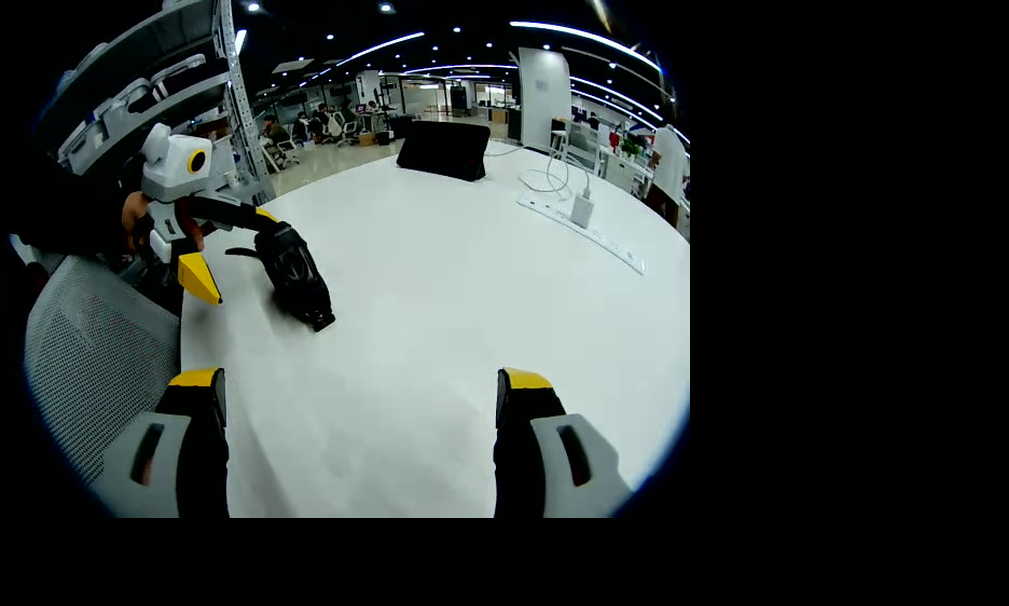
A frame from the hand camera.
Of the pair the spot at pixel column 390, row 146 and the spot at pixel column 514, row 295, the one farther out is the spot at pixel column 390, row 146.
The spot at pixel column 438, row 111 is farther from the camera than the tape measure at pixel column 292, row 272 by 4.5 m.
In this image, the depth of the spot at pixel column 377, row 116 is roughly 4.2 m.
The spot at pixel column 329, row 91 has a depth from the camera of 4.8 m.
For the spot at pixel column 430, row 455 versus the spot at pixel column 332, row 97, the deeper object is the spot at pixel column 332, row 97.
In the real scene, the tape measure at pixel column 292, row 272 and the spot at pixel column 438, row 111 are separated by 6.4 m, point to point.
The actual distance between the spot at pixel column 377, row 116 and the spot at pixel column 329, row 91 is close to 2.0 m.
